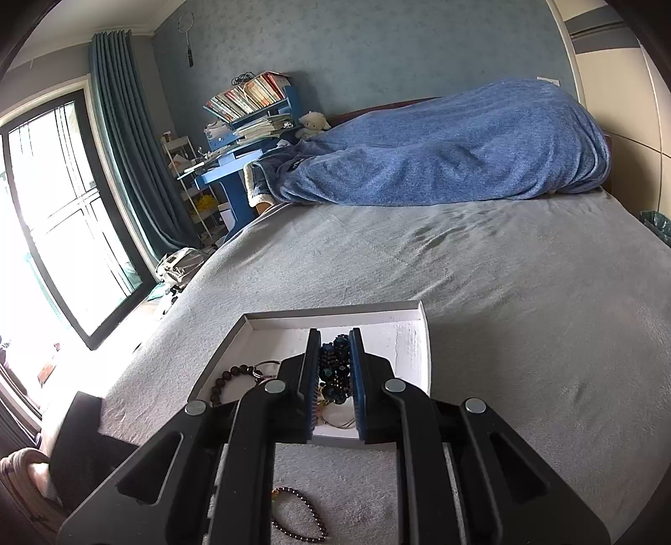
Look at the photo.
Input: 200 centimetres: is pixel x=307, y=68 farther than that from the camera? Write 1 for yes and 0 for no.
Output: 0
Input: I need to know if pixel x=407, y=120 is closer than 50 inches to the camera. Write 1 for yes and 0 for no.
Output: 1
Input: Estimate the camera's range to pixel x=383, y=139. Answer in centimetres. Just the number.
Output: 91.3
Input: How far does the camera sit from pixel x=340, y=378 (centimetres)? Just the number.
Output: 10.9
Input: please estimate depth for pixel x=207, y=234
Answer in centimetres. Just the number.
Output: 202.9
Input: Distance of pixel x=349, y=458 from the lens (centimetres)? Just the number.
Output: 20.8
